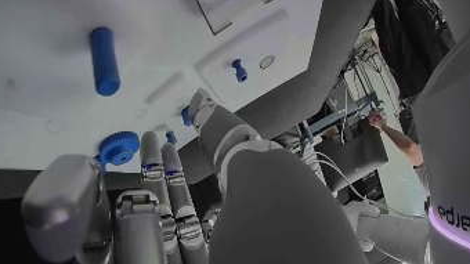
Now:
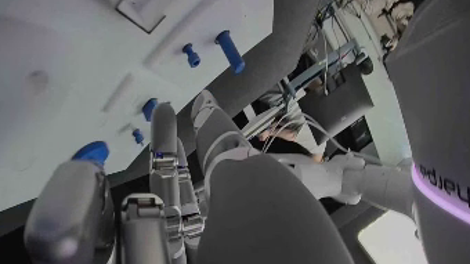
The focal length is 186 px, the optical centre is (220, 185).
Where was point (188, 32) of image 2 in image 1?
[241, 48]
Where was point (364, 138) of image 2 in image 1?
[374, 194]
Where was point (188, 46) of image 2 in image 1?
[237, 61]
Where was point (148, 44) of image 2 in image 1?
[205, 49]
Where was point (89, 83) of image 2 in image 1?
[143, 67]
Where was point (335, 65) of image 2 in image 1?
[353, 116]
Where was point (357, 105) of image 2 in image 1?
[371, 158]
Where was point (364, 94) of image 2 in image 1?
[379, 148]
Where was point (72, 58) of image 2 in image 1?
[137, 34]
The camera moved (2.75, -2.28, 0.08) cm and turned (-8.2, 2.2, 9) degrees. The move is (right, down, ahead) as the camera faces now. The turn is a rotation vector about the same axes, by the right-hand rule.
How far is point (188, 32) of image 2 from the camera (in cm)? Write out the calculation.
Match in image 1: (241, 48)
Lens distortion: too large to triangulate
Depth by eye ≈ 16.5 cm
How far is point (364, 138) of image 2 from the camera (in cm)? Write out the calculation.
Match in image 1: (374, 194)
Lens distortion: too large to triangulate
Depth by eye ≈ 243.1 cm
